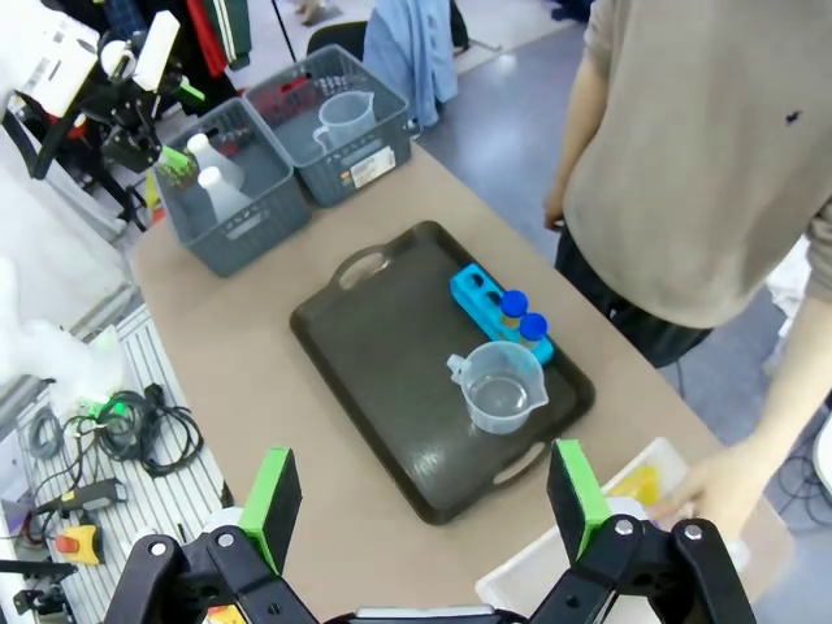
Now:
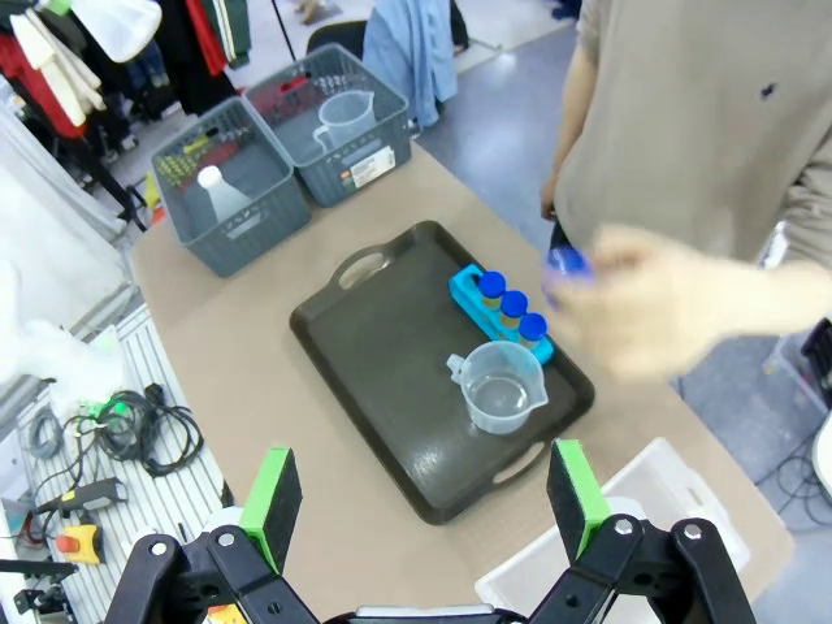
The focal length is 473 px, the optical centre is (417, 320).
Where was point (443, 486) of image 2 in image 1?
[443, 487]
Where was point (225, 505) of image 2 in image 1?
[225, 505]
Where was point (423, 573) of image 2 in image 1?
[423, 574]
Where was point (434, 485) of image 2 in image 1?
[434, 485]
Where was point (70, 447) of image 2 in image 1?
[70, 448]
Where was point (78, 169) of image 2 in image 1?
[78, 169]
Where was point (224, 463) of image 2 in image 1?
[223, 463]
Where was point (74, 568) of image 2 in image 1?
[74, 569]
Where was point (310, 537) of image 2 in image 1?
[310, 537]
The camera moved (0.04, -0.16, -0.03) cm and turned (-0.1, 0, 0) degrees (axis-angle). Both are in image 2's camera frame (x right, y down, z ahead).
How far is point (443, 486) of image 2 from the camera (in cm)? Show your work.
Same point in image 1: (443, 487)
Lens distortion: small
With the camera's turn undone = (443, 487) rotated by (0.1, 0, 0) degrees = (443, 486)
Shift in x = 443 - 443 = 0 px, too small to triangulate
Depth by eye ≈ 60.0 cm
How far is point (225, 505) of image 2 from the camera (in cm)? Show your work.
Same point in image 1: (225, 505)
Lens distortion: too large to triangulate
Depth by eye ≈ 73.6 cm
